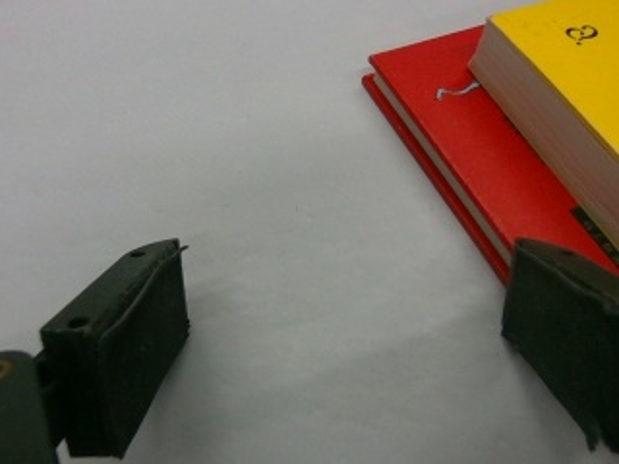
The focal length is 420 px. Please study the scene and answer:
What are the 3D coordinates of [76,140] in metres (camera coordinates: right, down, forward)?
(-0.071, -0.028, 0.127)

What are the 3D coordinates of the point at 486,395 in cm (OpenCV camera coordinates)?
(4.0, 3.7, 9.4)

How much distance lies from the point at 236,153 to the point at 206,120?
0.056 feet

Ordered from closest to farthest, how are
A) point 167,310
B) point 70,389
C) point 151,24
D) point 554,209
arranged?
point 70,389
point 167,310
point 554,209
point 151,24

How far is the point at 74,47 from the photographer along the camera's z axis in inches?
5.78

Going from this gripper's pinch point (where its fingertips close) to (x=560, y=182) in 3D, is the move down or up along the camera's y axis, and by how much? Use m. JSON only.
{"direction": "up", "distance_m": 0.020}

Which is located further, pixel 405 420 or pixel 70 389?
pixel 405 420

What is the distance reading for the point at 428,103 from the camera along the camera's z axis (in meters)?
0.12

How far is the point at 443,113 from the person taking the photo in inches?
4.72

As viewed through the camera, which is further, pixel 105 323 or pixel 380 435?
pixel 380 435

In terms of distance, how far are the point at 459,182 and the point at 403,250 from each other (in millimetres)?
23

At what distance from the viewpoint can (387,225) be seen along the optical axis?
115 millimetres

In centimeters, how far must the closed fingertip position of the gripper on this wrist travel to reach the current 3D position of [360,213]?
1.4

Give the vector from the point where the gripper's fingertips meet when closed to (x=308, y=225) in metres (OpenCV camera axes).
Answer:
(-0.011, -0.009, 0.001)

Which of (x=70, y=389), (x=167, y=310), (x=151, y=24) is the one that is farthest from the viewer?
(x=151, y=24)

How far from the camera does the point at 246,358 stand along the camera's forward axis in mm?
98

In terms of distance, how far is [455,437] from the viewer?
0.09 metres

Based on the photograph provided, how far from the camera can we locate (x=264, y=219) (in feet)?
0.38

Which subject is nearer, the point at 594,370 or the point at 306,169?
the point at 594,370

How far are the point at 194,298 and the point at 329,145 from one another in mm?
60

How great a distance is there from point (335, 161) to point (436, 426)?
0.246 ft

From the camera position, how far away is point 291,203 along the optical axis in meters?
0.12

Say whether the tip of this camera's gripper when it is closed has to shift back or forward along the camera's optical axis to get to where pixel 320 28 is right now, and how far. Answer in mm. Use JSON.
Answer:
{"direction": "forward", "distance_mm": 42}

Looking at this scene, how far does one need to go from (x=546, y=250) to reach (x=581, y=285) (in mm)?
13

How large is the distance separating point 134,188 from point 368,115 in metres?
0.07

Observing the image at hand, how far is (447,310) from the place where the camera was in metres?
0.10

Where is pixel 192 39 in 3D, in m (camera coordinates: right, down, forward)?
(-0.042, -0.069, 0.150)
